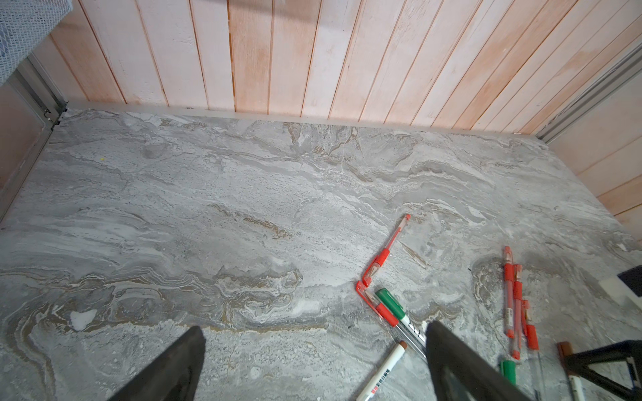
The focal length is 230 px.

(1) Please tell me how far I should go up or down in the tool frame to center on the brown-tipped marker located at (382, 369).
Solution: down 18.1 cm
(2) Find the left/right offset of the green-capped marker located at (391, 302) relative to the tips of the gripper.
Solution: right 10.2 cm
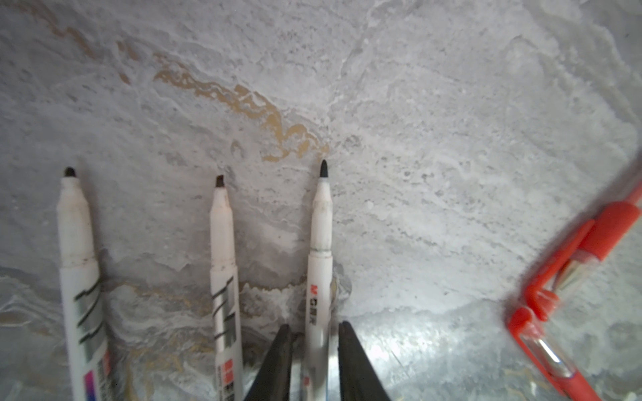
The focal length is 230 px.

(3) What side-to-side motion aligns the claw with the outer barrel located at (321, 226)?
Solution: right 0.4 cm
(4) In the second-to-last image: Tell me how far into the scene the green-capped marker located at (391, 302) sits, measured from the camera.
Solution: approximately 29.3 cm
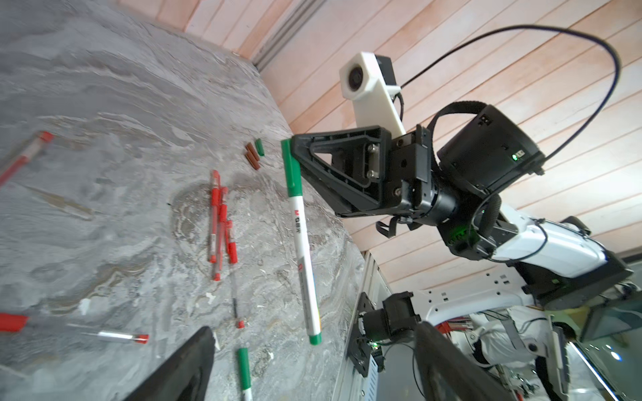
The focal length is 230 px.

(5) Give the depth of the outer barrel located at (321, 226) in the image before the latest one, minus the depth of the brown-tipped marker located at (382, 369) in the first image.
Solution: -16.4 cm
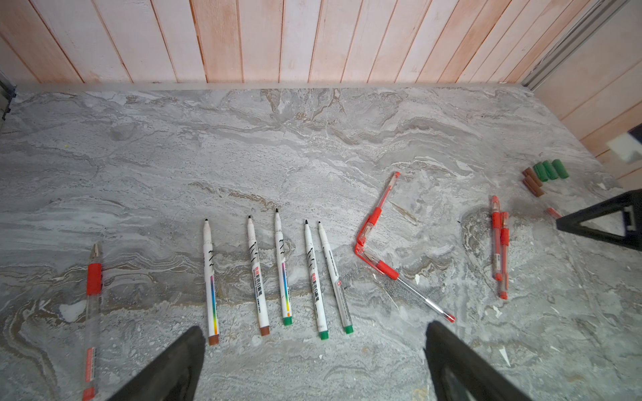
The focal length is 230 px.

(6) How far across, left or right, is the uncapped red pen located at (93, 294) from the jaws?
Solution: left 22.0 cm
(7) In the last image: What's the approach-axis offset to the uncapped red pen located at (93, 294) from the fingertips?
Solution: approximately 10.6 cm
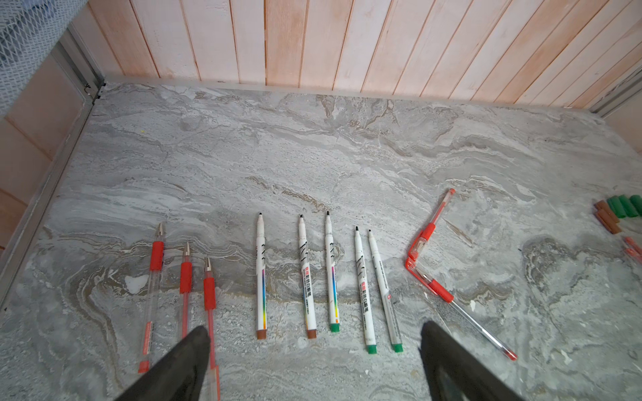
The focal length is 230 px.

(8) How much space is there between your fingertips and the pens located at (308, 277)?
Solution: approximately 16.0 cm
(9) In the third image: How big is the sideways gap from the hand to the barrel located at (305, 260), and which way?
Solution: left 0.5 cm
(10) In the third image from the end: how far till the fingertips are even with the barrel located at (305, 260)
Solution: approximately 6.6 cm
